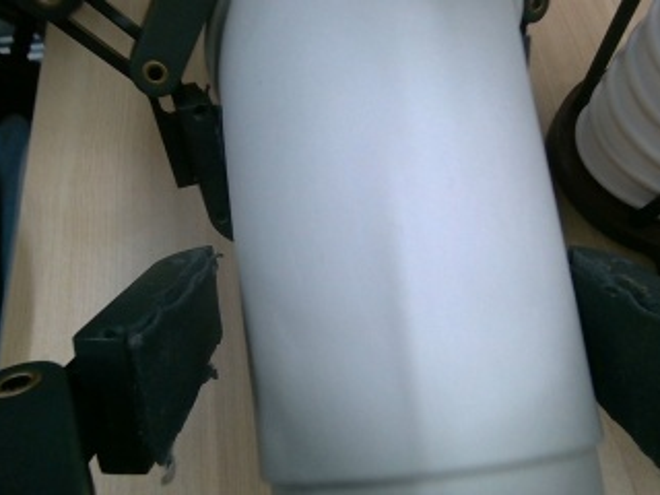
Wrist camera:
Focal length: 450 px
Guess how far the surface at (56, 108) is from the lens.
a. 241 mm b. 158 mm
a
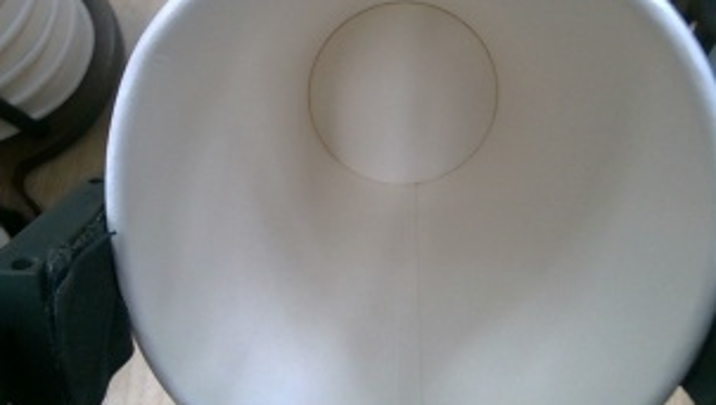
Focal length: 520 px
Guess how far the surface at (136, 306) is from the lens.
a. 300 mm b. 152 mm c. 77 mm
c
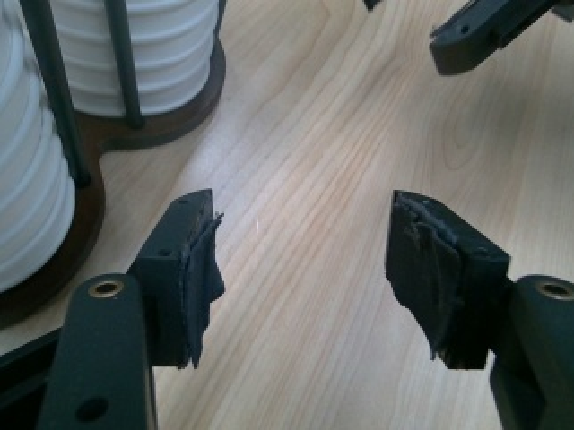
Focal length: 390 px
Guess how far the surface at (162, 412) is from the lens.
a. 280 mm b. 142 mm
b
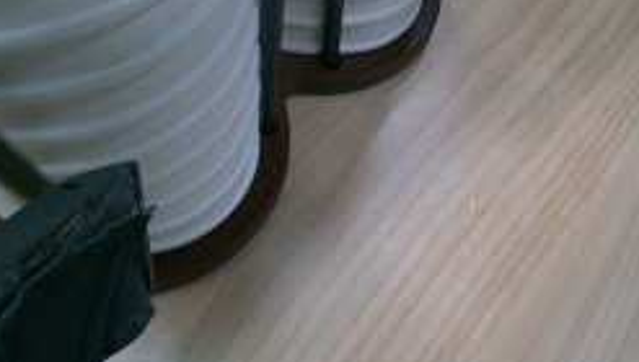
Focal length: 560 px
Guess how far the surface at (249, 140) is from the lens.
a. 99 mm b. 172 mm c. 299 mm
b
